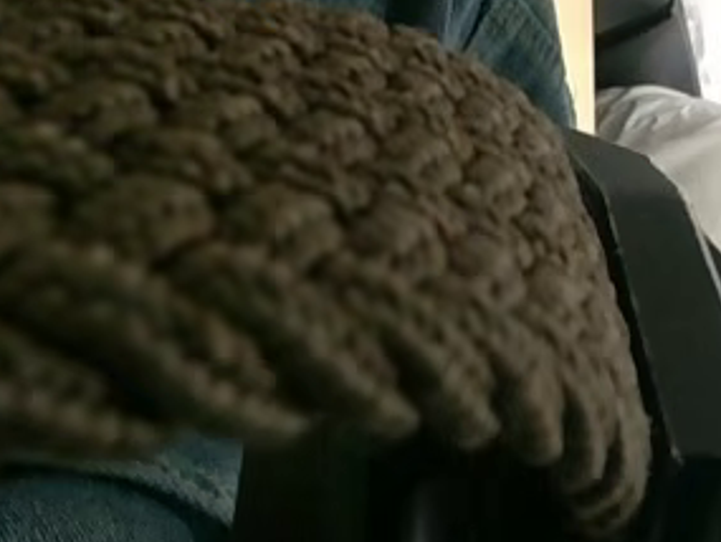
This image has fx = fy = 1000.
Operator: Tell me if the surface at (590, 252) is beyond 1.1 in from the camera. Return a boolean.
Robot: True
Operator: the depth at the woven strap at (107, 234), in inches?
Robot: About 2.2 in from the camera.
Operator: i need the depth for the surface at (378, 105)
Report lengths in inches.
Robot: The surface at (378, 105) sits about 2.5 in away.
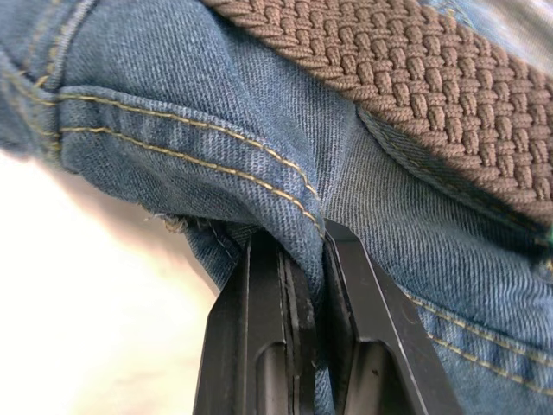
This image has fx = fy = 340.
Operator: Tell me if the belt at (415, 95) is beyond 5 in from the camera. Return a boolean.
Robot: False
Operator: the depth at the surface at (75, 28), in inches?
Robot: About 3.0 in from the camera.
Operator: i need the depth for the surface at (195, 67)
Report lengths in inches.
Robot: The surface at (195, 67) sits about 2.8 in away.
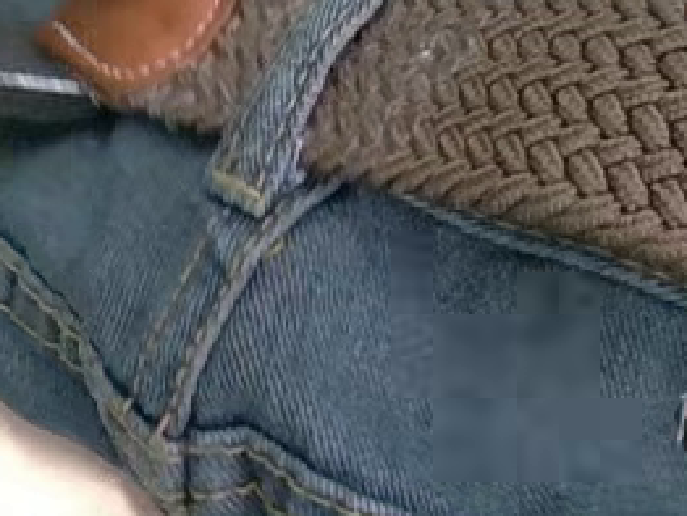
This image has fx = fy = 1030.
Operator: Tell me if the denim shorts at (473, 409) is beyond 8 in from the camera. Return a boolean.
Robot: False
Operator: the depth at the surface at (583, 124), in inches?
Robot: About 6.1 in from the camera.
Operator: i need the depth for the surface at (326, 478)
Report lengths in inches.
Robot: The surface at (326, 478) sits about 6.0 in away.
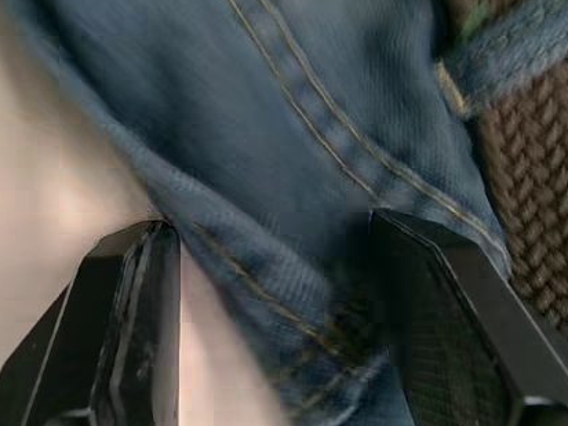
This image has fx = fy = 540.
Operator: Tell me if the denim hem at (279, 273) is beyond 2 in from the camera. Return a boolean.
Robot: True
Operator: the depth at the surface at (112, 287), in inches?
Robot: About 2.7 in from the camera.
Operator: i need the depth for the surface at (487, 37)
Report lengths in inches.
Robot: The surface at (487, 37) sits about 4.5 in away.
